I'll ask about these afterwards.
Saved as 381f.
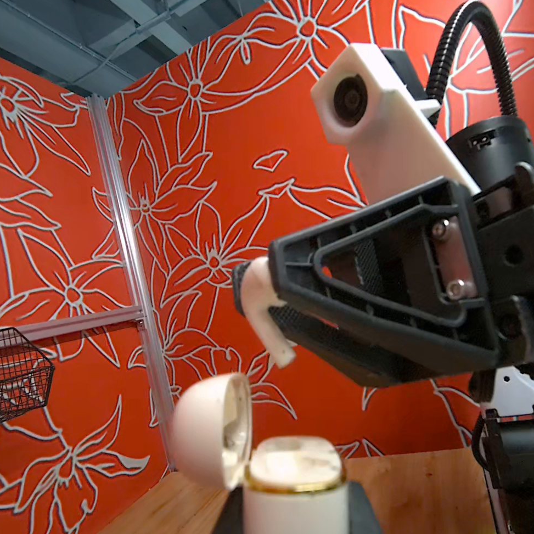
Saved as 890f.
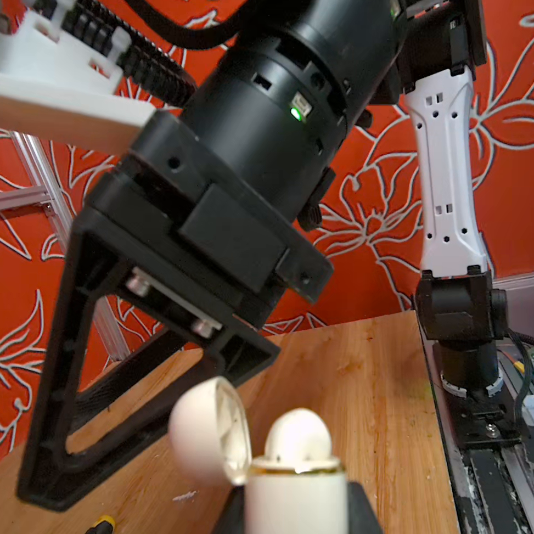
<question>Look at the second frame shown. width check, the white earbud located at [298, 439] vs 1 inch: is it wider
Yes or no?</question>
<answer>No</answer>
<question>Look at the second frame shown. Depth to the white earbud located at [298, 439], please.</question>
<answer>Around 3.1 inches</answer>
